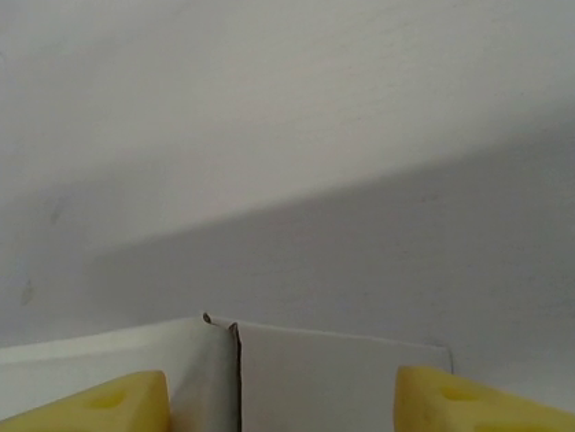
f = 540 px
<question>Checking: how far is the point at (14,226) from my camera right now in m?</question>
<answer>about 0.37 meters</answer>
<question>Say which is nearer to the lens: the point at (227,2) or the point at (365,329).</question>
<answer>the point at (365,329)</answer>
<question>Of the two, the point at (94,43) and the point at (132,377), which one is farther back?</question>
<answer>the point at (94,43)</answer>
<question>am i right that the point at (188,391) is further from camera than the point at (516,242)</question>
<answer>no</answer>
